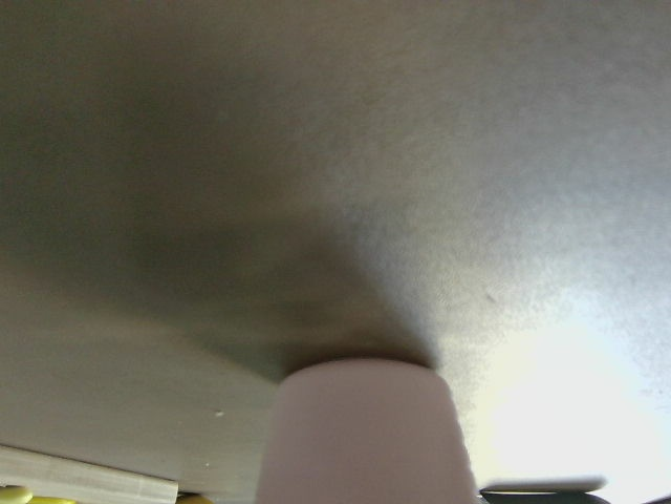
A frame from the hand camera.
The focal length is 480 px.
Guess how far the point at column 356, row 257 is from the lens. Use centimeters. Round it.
10 centimeters
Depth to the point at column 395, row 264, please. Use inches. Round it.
4 inches
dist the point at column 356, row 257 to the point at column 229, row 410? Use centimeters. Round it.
13 centimeters
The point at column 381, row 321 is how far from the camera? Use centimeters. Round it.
12 centimeters
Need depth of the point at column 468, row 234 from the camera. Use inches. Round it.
3 inches
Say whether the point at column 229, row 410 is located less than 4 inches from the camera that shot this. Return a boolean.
false
